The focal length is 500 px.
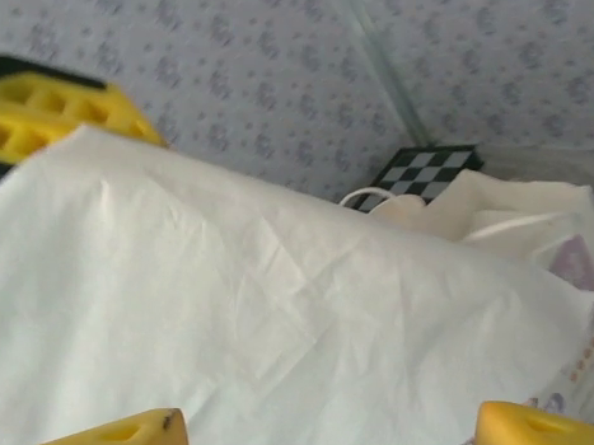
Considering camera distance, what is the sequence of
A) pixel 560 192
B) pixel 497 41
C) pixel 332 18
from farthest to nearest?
pixel 332 18, pixel 497 41, pixel 560 192

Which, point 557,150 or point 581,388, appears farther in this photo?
point 557,150

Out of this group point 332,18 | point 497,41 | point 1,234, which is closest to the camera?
point 1,234

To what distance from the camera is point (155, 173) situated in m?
0.155

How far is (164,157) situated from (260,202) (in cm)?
3.3

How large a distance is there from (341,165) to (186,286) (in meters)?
0.864

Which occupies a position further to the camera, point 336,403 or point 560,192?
point 560,192

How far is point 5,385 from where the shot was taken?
152mm

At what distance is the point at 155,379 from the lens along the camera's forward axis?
155 millimetres

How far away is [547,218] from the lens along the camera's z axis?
368mm

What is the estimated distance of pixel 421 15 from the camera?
841 millimetres

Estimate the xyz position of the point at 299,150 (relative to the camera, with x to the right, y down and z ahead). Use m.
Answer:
(0.006, -0.135, 0.944)

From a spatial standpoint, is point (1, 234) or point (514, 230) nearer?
point (1, 234)

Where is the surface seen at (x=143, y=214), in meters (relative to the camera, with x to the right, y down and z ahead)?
(-0.046, -0.002, 0.152)

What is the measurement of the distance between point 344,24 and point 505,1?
322 millimetres

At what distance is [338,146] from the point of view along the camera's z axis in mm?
988

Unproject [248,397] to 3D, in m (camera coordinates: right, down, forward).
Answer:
(-0.015, 0.056, 0.158)

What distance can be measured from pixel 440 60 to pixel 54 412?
0.870 metres

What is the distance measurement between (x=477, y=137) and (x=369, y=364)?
88.3 cm

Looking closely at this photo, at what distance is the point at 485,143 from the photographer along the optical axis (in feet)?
3.070

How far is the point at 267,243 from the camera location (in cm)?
16.0

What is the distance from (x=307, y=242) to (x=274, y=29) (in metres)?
0.790

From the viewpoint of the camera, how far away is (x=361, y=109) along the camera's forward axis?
1.000m
